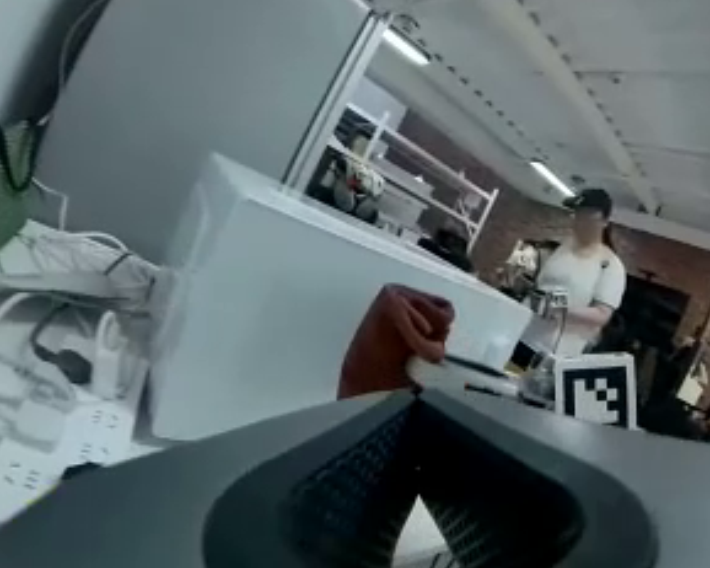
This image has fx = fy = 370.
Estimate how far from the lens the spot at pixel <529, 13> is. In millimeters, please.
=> around 2108 mm
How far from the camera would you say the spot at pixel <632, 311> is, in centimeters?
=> around 360.3 cm
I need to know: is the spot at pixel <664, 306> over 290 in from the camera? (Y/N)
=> N
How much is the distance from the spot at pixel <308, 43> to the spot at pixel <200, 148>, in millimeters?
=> around 340 mm
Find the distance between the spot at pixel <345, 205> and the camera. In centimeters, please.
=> around 226.7 cm
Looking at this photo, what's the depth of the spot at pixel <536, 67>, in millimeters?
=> around 2706 mm
